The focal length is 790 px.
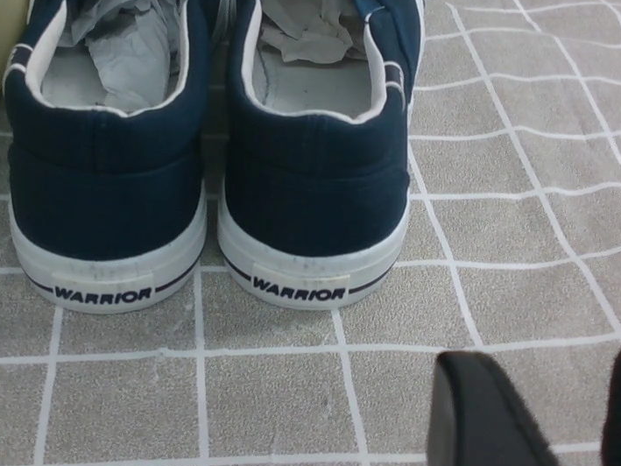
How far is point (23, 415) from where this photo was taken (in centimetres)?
23.8

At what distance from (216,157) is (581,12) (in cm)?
25.0

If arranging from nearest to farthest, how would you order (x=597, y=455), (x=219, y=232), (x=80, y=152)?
(x=80, y=152), (x=597, y=455), (x=219, y=232)

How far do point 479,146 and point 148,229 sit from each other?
177 mm

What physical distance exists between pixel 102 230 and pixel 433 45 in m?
0.241

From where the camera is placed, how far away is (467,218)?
0.330 metres

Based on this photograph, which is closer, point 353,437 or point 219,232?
point 353,437

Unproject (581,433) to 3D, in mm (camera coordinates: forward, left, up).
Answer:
(259, -84, -63)

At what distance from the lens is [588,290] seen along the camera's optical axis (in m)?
0.305

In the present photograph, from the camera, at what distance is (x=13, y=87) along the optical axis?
0.241 metres

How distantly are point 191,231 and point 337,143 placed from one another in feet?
0.216

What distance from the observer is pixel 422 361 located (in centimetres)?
27.4

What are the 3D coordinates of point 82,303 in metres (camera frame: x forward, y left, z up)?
(0.264, 0.077, -0.024)

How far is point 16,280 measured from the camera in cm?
27.6

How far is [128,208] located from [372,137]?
7.8cm

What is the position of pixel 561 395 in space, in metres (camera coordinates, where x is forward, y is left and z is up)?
(0.270, -0.081, -0.053)

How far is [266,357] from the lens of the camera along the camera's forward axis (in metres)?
0.266

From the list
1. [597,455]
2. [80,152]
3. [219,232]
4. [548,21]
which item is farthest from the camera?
[548,21]

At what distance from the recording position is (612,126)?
0.388 m

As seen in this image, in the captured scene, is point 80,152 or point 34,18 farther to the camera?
point 34,18

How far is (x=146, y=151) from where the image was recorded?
23.2 centimetres

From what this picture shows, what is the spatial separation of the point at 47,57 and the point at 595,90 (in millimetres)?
267
